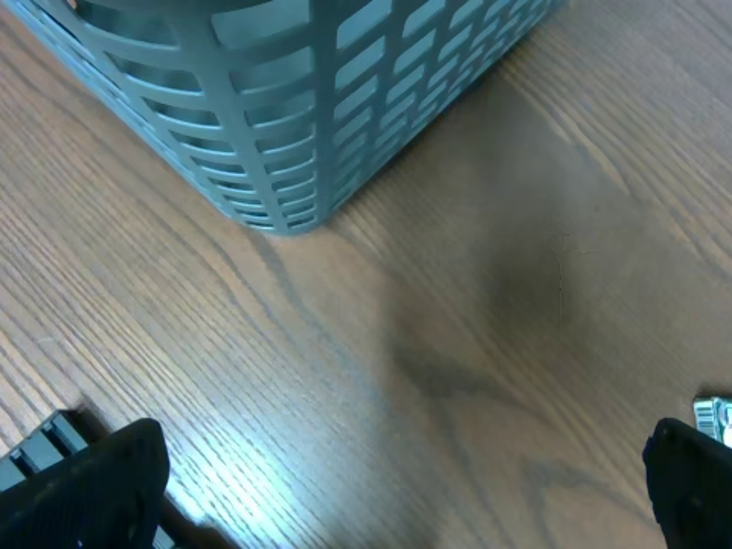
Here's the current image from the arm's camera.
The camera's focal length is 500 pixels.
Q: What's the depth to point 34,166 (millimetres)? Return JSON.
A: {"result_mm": 363}
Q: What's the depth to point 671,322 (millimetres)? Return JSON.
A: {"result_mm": 350}
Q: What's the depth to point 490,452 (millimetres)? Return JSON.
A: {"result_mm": 321}
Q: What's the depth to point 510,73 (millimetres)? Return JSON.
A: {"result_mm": 404}
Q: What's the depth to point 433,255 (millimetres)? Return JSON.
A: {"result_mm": 358}
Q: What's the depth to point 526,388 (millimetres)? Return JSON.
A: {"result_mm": 333}
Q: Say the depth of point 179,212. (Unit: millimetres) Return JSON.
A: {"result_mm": 358}
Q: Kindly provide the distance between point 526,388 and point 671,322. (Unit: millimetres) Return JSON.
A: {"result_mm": 125}
